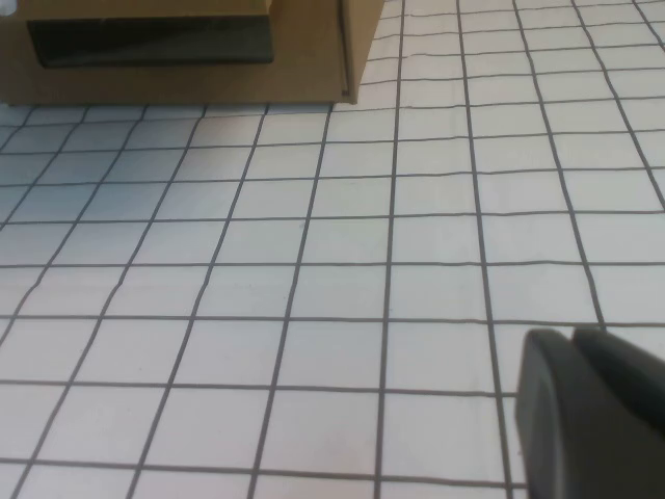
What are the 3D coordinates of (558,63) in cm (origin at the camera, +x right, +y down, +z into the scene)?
(17.4, -14.3, 46.9)

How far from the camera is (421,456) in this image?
9.66 inches

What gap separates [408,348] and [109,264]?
0.579ft

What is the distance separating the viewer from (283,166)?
408 millimetres

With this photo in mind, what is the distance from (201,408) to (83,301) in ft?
0.337

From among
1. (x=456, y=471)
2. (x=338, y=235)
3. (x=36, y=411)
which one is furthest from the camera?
(x=338, y=235)

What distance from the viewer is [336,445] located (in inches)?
9.96

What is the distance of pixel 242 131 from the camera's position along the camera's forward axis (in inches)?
17.64

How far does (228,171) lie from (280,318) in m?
0.141

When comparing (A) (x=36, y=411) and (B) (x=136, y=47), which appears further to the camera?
(B) (x=136, y=47)

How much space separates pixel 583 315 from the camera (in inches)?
11.40

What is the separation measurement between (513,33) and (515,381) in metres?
0.349

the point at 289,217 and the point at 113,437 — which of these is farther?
the point at 289,217

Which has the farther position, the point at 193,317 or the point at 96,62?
the point at 96,62

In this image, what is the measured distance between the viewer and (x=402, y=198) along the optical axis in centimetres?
36.9

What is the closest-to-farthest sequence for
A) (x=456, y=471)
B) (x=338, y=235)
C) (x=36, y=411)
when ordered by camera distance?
(x=456, y=471) → (x=36, y=411) → (x=338, y=235)

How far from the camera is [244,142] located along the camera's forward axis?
435mm

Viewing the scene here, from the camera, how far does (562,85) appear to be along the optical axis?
17.51 inches

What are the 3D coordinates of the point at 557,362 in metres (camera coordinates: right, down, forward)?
(0.037, 0.017, 0.101)

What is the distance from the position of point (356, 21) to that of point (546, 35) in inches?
6.53

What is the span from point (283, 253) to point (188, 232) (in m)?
0.063

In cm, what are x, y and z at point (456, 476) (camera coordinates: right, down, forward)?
(5.0, 8.3, 23.8)

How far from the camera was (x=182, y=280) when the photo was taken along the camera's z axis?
33.7cm
